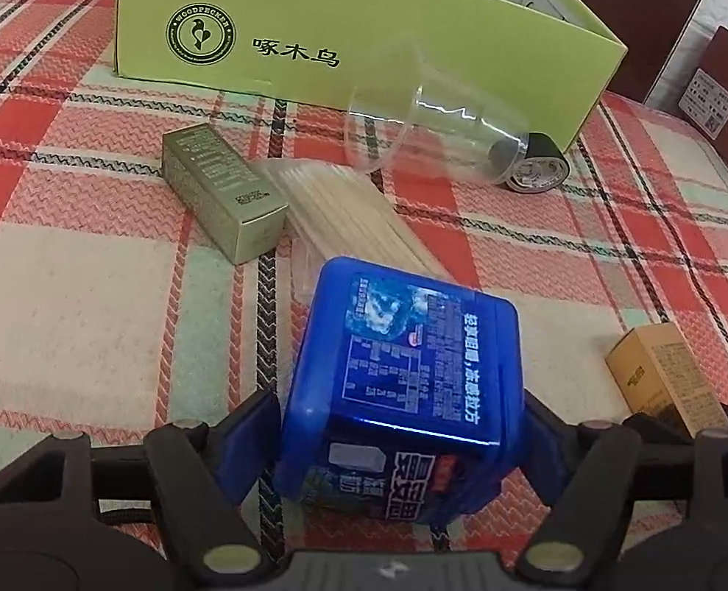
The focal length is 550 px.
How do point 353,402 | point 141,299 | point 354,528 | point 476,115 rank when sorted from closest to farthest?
point 353,402
point 354,528
point 141,299
point 476,115

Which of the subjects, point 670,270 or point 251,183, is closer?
point 251,183

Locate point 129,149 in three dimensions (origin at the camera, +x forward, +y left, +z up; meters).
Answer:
(0.226, 0.107, 0.064)

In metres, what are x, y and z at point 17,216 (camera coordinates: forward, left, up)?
(0.185, 0.139, 0.030)

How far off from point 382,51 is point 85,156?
15.5 centimetres

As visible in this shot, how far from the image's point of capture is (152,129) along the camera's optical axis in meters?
0.24

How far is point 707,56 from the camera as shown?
0.44 metres

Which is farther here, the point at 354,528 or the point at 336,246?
the point at 336,246

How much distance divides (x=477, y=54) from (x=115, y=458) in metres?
0.26

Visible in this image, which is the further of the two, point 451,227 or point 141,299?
point 451,227

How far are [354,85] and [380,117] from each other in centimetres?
2.4

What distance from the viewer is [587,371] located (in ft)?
0.72

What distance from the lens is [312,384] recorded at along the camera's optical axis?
0.12 m

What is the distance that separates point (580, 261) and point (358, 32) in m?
0.16

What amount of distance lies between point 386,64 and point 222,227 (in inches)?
5.33

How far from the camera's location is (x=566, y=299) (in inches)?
9.72

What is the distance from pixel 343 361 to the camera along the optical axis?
4.74 inches

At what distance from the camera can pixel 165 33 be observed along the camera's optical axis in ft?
0.79

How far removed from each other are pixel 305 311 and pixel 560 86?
0.657 ft

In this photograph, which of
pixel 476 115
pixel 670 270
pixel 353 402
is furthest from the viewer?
pixel 670 270

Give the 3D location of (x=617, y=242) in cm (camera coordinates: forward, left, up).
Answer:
(29.2, -14.7, 3.0)

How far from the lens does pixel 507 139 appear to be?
0.841 ft

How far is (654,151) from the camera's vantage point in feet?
1.26
